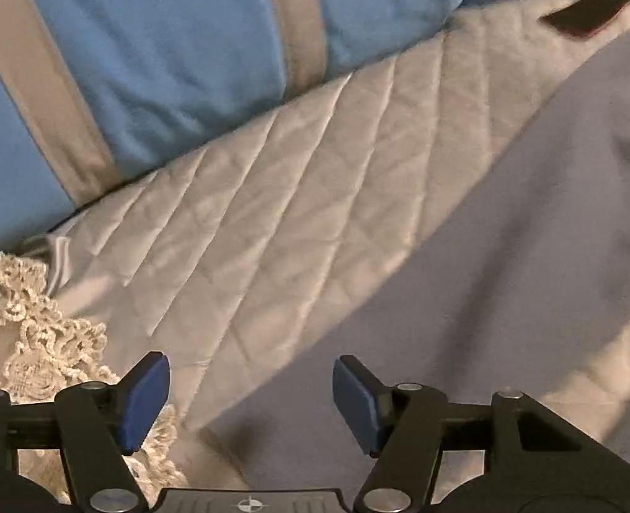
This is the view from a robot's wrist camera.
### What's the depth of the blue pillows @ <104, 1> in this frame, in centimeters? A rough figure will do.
The blue pillows @ <104, 1> sits about 27 centimeters away.

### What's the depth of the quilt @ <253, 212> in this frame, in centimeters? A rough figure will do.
The quilt @ <253, 212> sits about 30 centimeters away.

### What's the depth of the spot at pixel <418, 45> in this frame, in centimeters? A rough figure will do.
The spot at pixel <418, 45> sits about 39 centimeters away.

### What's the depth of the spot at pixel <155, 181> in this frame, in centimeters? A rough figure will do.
The spot at pixel <155, 181> sits about 34 centimeters away.

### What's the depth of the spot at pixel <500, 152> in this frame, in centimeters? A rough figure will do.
The spot at pixel <500, 152> sits about 29 centimeters away.

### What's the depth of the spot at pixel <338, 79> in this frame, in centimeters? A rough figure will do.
The spot at pixel <338, 79> sits about 38 centimeters away.

